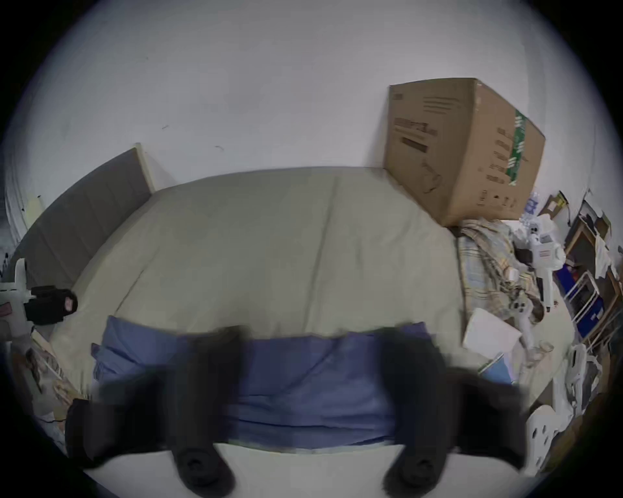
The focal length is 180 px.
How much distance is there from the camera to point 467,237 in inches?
16.36

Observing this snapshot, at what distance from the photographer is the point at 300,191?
68.0 cm

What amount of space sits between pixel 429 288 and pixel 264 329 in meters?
0.336

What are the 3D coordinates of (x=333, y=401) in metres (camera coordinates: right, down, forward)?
(0.029, 0.201, 0.189)

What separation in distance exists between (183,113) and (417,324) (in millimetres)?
1303

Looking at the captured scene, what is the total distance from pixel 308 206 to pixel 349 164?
1.770 ft

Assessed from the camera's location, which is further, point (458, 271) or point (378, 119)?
point (378, 119)

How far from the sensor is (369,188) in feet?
2.293

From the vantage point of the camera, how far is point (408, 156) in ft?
2.177

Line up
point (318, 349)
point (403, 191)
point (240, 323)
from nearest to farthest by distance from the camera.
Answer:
point (318, 349) → point (240, 323) → point (403, 191)

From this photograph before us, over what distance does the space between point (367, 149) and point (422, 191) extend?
45.4cm

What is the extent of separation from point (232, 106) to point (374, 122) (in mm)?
739

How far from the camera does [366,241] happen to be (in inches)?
17.69

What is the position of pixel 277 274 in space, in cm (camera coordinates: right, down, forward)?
(-7.0, 5.2, 37.6)

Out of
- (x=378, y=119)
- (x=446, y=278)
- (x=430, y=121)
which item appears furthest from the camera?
(x=378, y=119)

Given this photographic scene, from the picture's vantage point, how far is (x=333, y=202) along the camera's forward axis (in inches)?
23.85

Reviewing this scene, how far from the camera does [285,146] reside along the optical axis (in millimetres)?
868

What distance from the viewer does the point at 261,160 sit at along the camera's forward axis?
0.909 m

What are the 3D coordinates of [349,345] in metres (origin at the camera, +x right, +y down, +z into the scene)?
(0.057, 0.146, 0.251)

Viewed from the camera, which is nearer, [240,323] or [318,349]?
[318,349]

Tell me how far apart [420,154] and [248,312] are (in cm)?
77.3

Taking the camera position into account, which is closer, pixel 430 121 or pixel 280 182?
pixel 430 121

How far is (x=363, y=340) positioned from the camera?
0.850ft
